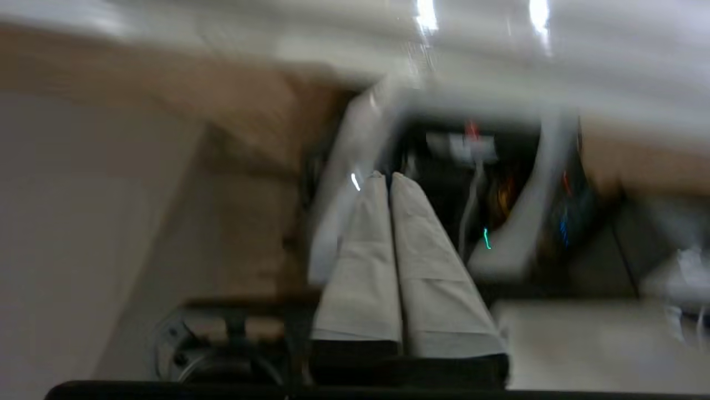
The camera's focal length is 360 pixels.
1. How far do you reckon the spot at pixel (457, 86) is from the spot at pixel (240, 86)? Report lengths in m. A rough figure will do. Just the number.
0.49
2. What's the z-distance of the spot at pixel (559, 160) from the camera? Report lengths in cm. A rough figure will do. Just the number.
70
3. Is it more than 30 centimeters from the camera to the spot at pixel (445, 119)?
Yes
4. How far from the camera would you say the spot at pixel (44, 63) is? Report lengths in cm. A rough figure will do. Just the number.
76
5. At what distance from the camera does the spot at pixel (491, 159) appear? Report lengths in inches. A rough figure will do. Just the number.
28
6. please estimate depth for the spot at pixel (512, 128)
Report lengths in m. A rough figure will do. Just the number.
0.69
